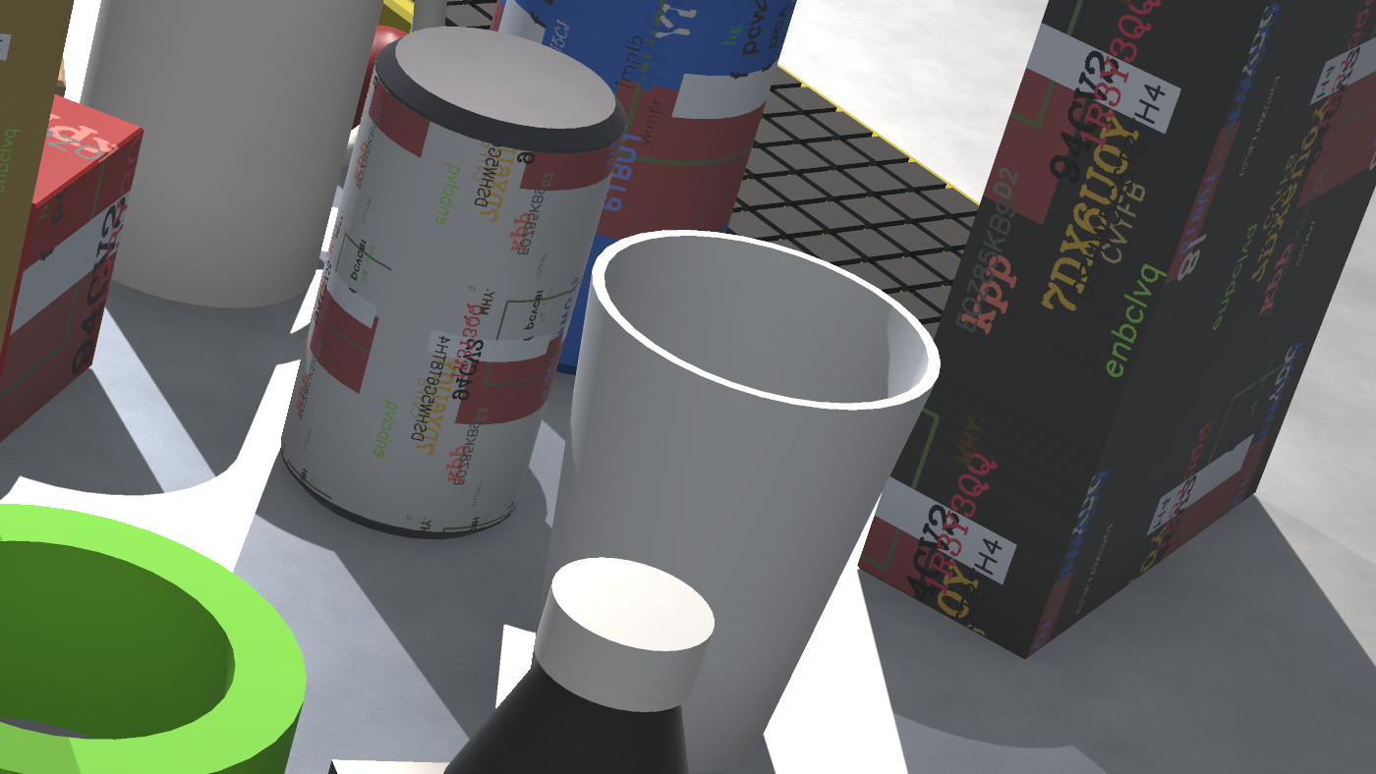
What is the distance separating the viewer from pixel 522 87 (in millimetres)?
925

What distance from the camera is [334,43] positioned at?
1016mm

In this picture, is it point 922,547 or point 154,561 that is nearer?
point 154,561

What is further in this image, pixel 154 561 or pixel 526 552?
pixel 526 552

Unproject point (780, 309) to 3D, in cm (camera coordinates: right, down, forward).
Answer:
(2.3, -1.9, 90.8)

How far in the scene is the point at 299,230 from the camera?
1.046 m

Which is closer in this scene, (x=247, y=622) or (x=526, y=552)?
(x=247, y=622)

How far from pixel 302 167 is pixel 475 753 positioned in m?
0.403

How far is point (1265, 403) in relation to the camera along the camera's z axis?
107.9 centimetres

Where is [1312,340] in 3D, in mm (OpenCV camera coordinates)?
(188, -14, 1092)

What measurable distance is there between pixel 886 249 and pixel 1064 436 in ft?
0.697

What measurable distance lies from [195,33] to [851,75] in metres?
0.391

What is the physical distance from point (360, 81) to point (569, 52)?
0.065 m

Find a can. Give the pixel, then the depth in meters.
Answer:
[450, 281], 0.918 meters

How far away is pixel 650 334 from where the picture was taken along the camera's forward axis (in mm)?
903

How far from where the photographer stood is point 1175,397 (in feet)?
3.259

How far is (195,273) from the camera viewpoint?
3.398 feet

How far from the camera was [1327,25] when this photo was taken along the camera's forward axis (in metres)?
0.954
